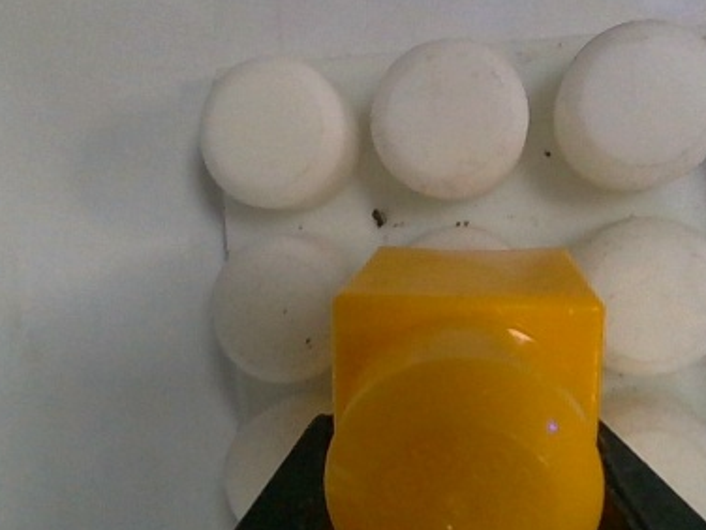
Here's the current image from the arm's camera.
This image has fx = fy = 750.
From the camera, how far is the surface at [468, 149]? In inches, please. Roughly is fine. It's 5 in away.
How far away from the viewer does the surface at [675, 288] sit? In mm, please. Looks like 117 mm.
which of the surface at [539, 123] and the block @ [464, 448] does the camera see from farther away The surface at [539, 123] is further.
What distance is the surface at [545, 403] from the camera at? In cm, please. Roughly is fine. Somewhere near 7 cm.
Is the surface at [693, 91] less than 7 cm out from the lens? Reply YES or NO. NO
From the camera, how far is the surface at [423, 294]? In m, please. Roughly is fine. Roughly 0.08 m.
